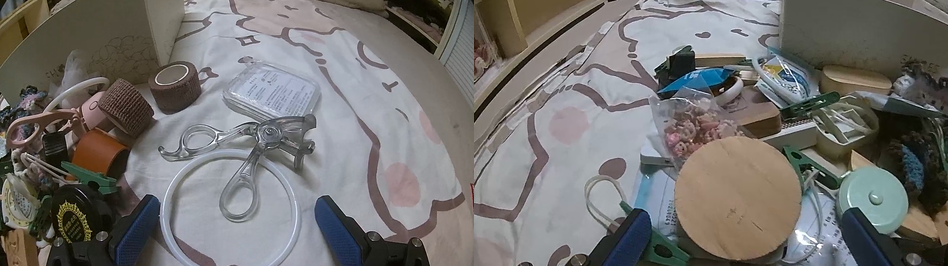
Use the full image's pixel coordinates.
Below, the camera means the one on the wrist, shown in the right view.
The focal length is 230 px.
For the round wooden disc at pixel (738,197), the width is 65 millimetres.
